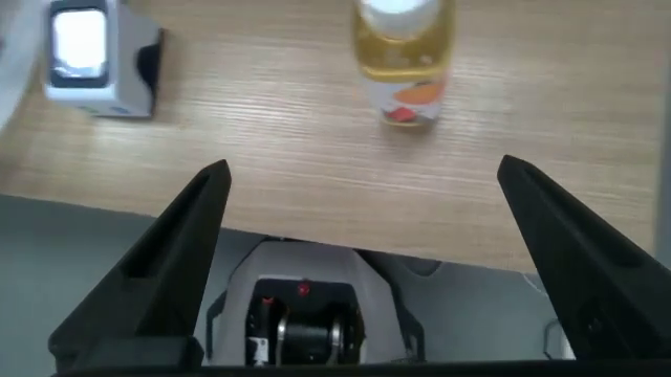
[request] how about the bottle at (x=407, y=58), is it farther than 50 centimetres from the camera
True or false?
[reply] false
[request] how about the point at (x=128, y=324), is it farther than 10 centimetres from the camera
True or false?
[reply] false
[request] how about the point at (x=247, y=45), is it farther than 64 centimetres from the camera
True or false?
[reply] false
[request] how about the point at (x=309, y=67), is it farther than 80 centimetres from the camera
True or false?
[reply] false
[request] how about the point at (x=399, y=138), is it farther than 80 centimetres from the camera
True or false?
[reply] false
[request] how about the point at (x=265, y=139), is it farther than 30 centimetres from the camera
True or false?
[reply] true
